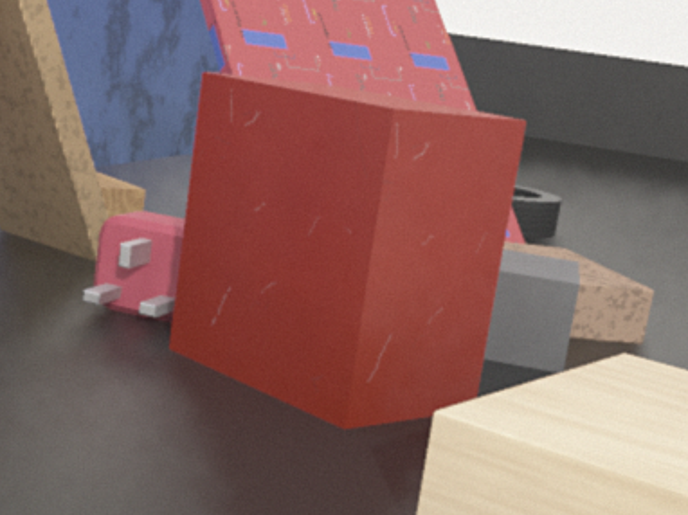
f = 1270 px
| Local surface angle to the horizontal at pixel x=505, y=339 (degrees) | 90 |
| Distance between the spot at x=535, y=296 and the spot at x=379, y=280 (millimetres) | 125 |
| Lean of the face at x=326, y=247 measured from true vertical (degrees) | 0 |
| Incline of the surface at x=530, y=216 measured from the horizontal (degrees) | 90 |
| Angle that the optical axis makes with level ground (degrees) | 10 |
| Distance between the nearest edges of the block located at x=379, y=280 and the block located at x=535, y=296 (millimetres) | 51 |
